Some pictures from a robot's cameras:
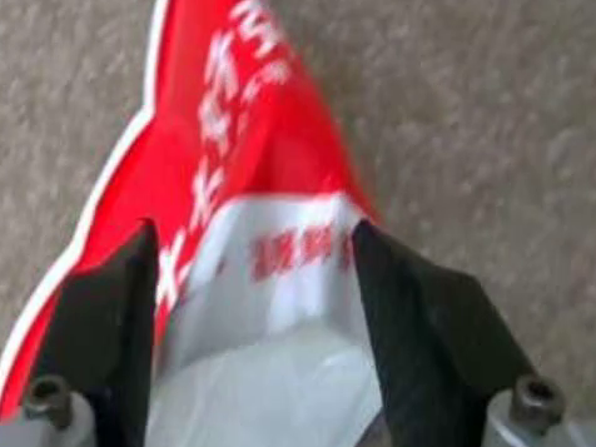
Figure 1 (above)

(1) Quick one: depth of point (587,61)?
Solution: 6.8 in.
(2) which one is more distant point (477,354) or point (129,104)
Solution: Point (129,104).
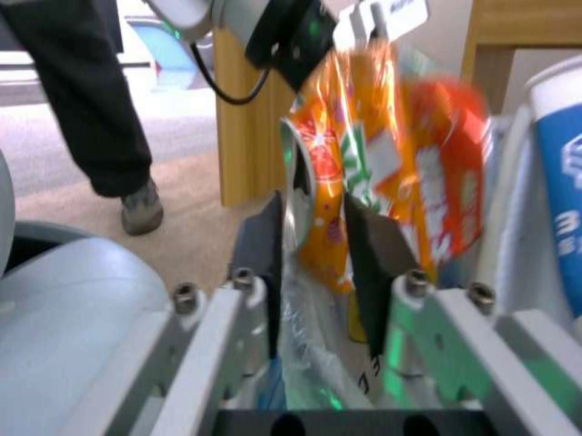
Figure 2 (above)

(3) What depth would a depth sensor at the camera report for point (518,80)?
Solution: 36.4 in.
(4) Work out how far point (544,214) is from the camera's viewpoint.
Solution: 7.5 in.
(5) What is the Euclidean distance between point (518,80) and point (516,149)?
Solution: 38.0 in.
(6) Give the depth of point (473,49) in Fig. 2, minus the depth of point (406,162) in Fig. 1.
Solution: 10.8 in.
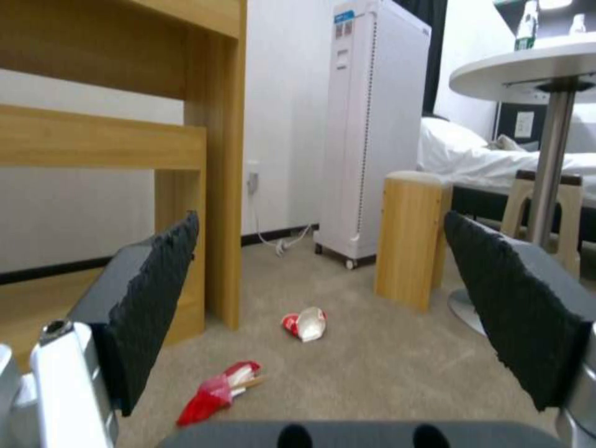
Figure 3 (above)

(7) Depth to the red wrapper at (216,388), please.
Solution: 28.4 in.
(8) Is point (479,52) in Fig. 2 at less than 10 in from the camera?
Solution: No.
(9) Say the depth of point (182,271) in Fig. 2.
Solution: 29.7 in.
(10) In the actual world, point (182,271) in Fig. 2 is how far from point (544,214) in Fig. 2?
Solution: 28.6 in.
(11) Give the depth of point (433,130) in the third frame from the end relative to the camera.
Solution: 7.3 in.
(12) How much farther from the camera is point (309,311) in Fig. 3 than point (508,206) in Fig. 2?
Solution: 33.0 in.
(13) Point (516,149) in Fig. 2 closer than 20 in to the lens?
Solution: Yes.
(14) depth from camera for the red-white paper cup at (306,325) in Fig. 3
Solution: 40.5 in.
